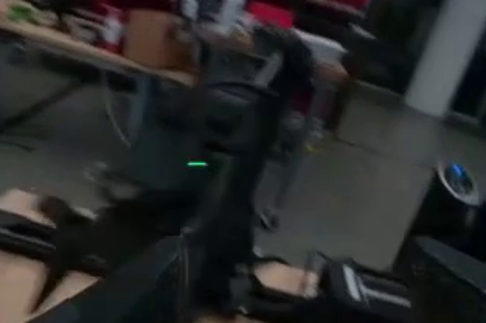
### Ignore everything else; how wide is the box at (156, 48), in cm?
34 centimetres.

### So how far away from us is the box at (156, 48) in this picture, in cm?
276 centimetres.

